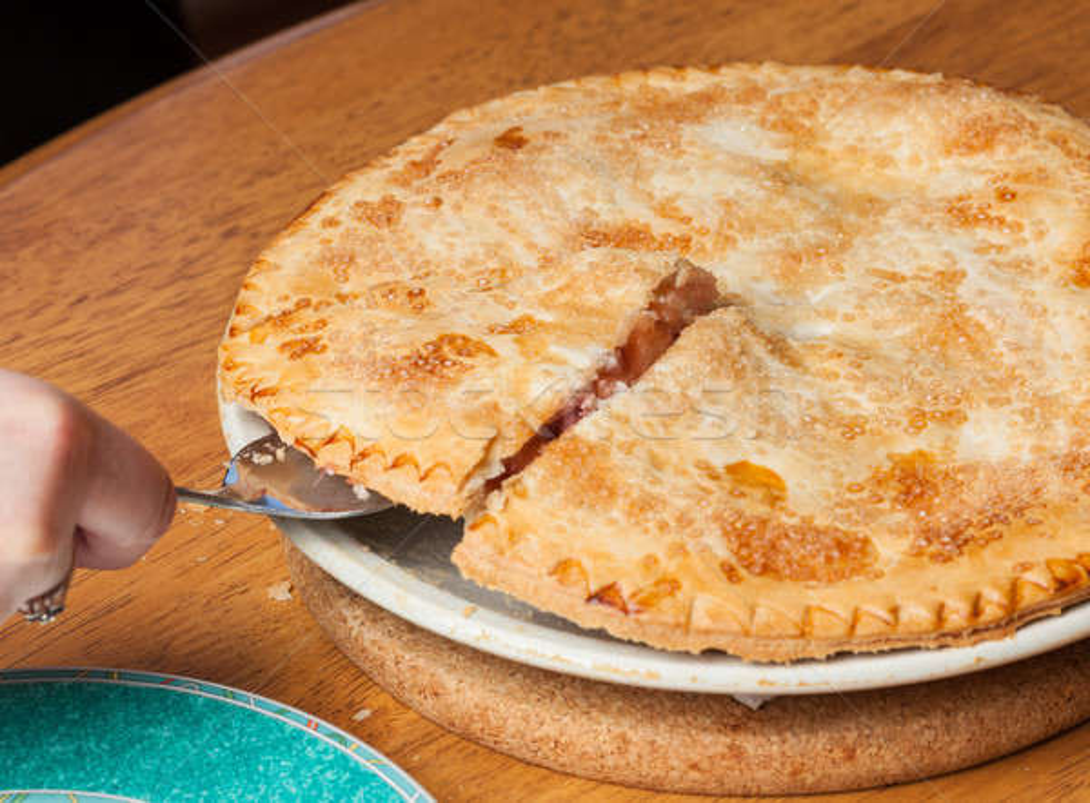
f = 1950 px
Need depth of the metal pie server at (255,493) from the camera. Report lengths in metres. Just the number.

0.537

